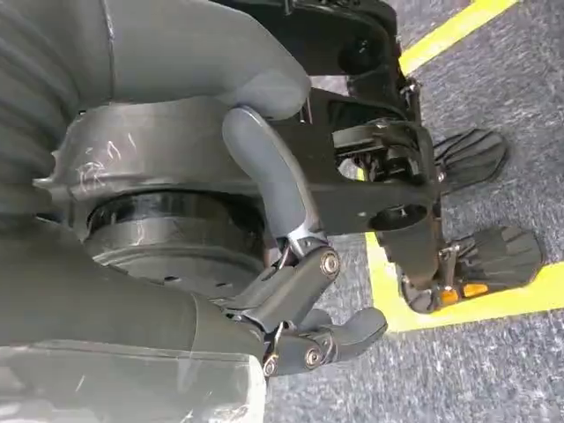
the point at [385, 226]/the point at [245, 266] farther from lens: point at [385, 226]
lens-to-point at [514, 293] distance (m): 0.547
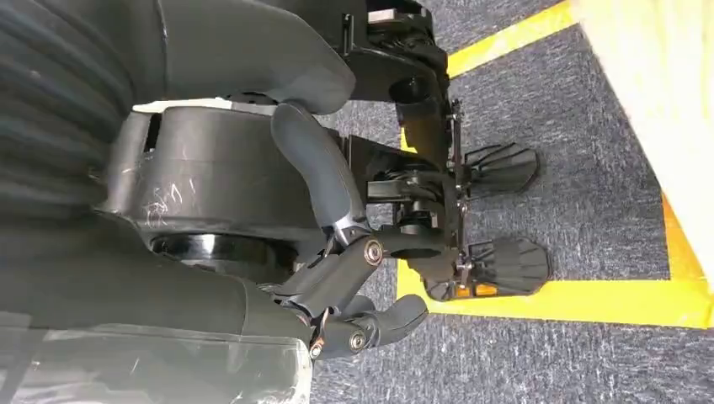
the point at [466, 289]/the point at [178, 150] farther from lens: point at [466, 289]
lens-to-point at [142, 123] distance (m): 0.267
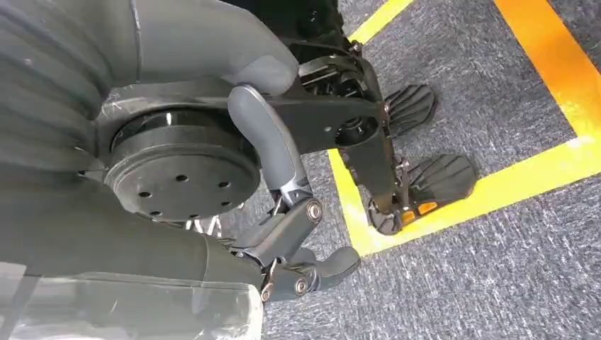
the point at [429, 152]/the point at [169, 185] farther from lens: point at [429, 152]
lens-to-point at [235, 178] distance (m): 0.237
